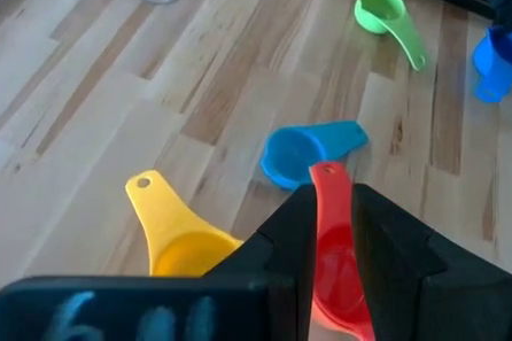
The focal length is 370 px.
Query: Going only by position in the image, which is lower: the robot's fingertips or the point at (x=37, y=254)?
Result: The point at (x=37, y=254).
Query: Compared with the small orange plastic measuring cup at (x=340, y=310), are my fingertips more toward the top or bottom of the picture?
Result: Top.
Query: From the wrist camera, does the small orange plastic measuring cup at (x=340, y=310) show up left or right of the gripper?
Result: Right.
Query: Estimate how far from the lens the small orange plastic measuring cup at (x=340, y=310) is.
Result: 27.9 centimeters.
